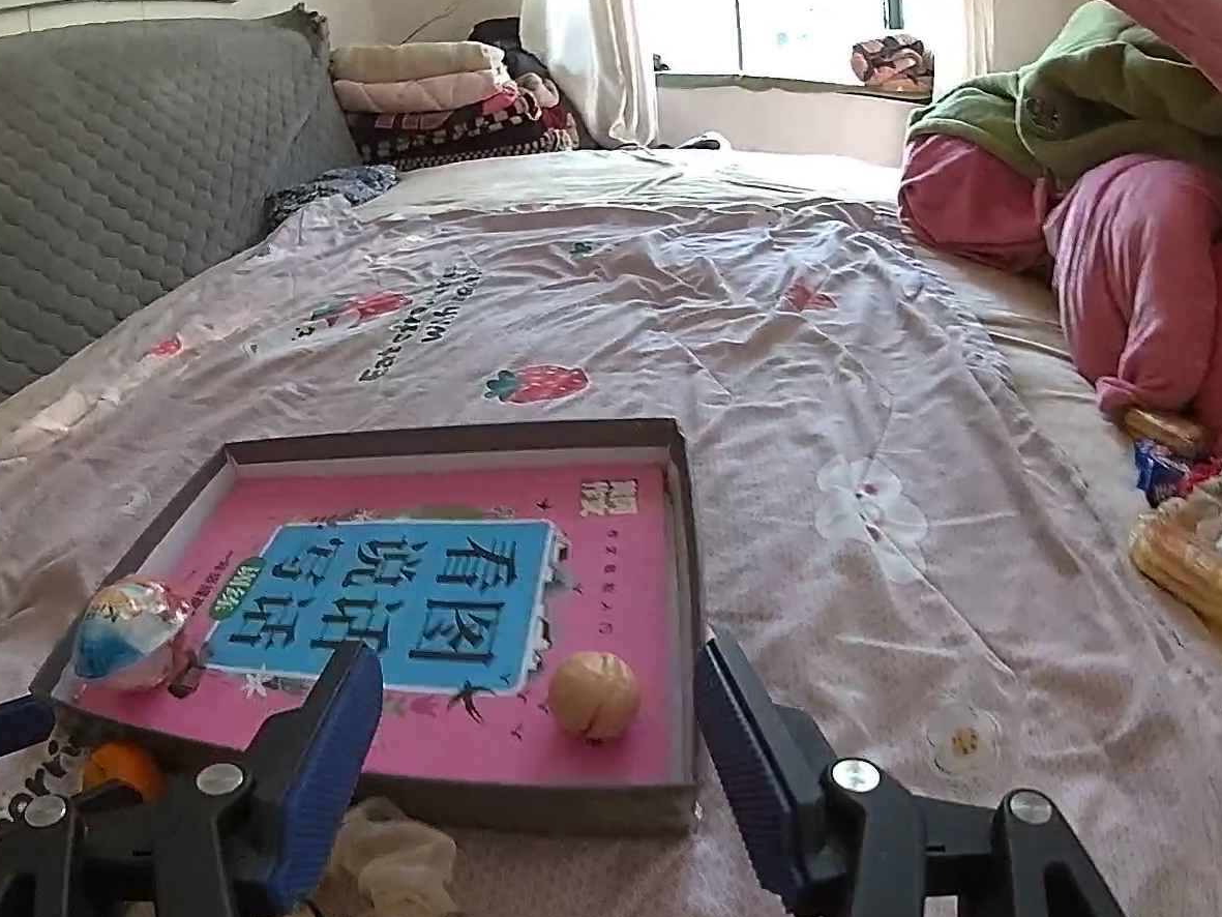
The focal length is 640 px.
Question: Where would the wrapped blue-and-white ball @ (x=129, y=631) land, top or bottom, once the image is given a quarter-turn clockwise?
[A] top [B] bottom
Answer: [A] top

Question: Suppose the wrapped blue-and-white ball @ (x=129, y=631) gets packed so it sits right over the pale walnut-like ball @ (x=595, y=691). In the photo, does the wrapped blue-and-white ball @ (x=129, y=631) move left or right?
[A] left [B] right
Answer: [B] right

